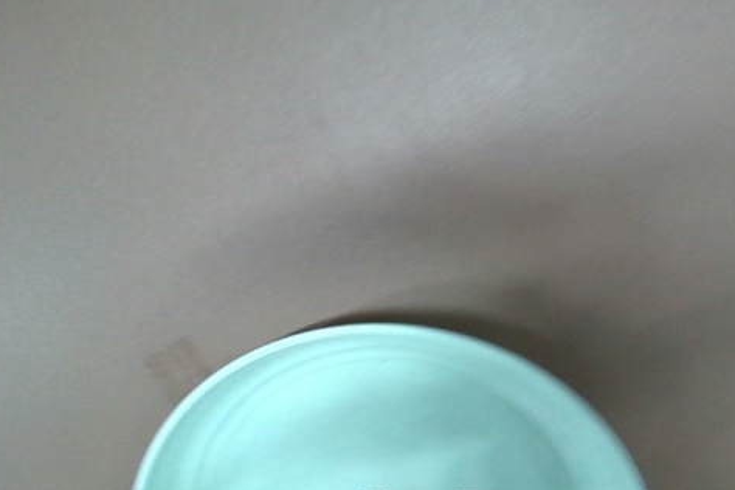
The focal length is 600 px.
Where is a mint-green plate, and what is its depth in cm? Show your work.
Location: (419, 414)
Edge pixels: (141, 465), (631, 462)
Size in the image = √((631 - 141)² + (465 - 462)²) = 490 px
Physical size ≈ 17.4 cm
Distance = focal length × physical size / size in the image = 600 × 17.4 / 490 = 21.3 cm
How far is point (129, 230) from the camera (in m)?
0.223
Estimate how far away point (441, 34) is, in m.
0.202
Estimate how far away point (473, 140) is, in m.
0.210
